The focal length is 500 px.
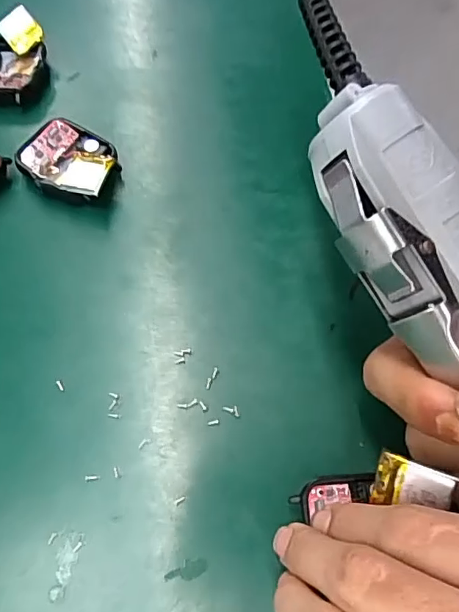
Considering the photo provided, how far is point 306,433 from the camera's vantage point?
194 millimetres

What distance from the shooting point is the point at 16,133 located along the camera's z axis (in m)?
0.27

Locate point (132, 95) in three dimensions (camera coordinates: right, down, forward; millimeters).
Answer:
(-54, -115, 282)

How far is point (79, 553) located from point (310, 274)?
0.15 metres

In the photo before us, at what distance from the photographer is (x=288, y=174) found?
255 millimetres

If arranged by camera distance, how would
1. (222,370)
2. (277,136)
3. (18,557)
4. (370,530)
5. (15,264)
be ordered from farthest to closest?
(277,136), (15,264), (222,370), (18,557), (370,530)

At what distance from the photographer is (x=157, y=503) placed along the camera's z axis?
178 mm

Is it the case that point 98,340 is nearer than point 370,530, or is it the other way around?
point 370,530

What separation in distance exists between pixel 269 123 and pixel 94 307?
13.4 centimetres

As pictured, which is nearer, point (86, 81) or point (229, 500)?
point (229, 500)

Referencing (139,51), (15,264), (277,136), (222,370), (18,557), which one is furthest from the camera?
(139,51)

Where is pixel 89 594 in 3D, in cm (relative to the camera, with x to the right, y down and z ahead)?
(-4.9, 10.1, 16.2)

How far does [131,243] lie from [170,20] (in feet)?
0.53

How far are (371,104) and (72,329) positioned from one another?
0.14 m

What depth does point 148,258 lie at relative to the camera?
9.08 inches

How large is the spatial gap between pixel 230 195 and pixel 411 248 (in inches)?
4.80

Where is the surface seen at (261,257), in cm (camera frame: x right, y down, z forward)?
(1.4, -2.2, 23.5)

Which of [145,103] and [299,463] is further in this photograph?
[145,103]

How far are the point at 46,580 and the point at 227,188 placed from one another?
0.618 feet

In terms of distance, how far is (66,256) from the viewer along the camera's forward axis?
232 millimetres

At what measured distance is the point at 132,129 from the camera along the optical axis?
0.885 ft

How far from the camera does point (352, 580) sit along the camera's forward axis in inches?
4.76

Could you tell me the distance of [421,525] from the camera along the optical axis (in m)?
0.12
